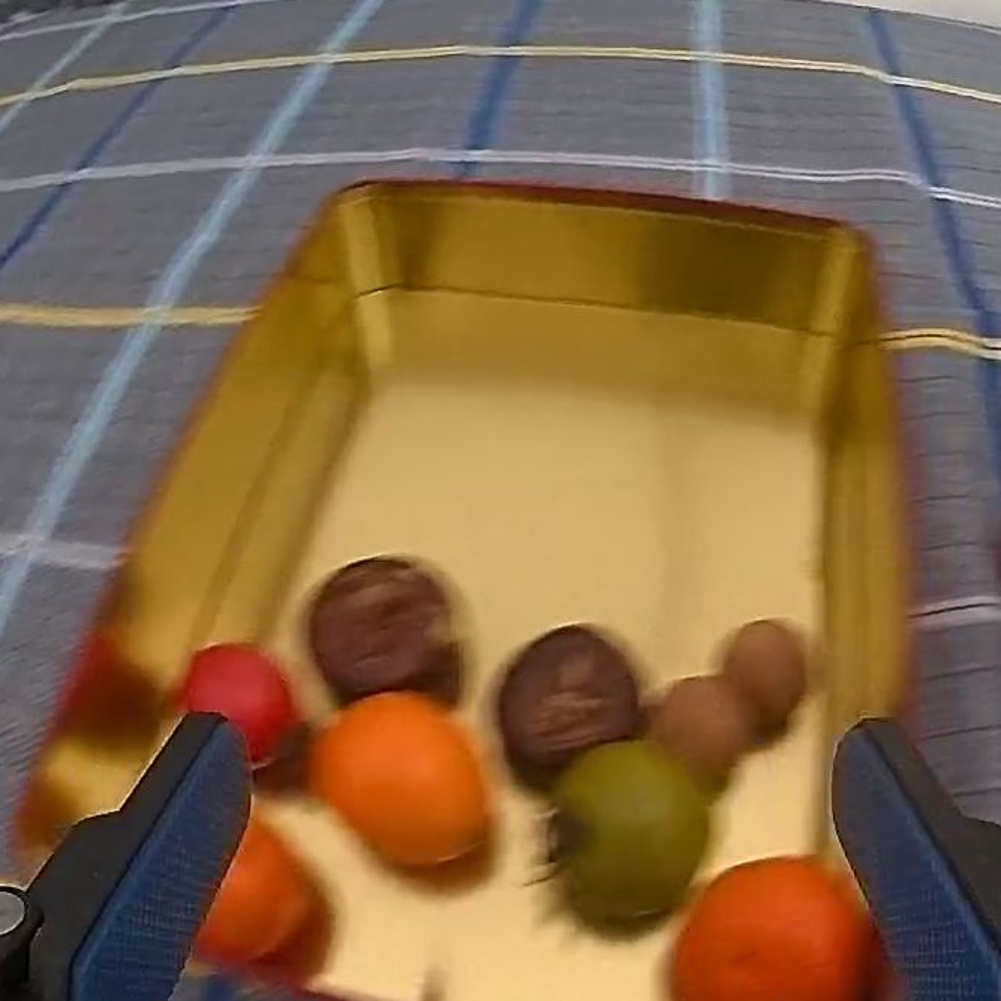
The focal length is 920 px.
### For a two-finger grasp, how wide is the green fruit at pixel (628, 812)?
about 3.2 cm

